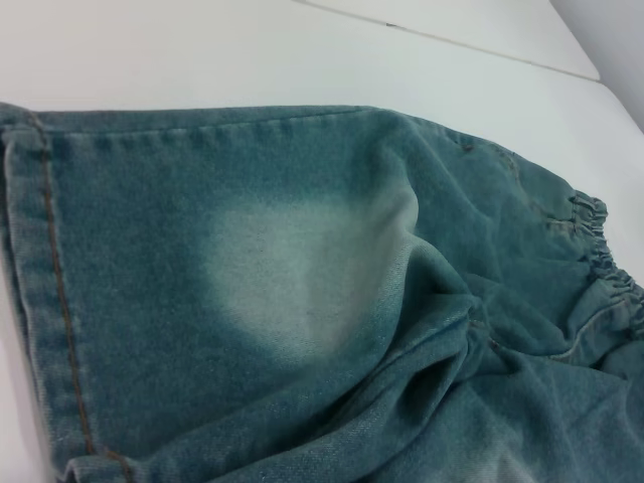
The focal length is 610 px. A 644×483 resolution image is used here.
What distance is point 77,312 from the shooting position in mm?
230

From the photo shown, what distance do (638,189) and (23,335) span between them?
650 millimetres

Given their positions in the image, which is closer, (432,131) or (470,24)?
(432,131)

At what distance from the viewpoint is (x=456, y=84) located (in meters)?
0.54

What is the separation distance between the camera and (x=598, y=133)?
0.70 meters

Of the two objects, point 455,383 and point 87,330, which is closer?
point 87,330

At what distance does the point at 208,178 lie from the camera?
305mm

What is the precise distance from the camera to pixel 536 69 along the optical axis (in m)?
0.69

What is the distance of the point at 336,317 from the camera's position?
1.000 ft

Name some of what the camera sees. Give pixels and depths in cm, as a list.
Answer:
- stitched leg hem (40, 303): 22.4 cm
- waist (604, 253): 49.8 cm

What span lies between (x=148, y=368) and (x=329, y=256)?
12.4 cm

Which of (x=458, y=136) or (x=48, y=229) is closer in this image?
(x=48, y=229)

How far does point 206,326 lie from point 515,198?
0.874 ft

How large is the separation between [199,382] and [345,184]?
165 millimetres

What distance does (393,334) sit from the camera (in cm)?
29.4

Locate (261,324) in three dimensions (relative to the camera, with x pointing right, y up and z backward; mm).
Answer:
(-25, -36, -277)

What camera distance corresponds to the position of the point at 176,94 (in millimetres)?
327

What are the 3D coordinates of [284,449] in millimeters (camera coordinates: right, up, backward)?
(-12, -79, -237)
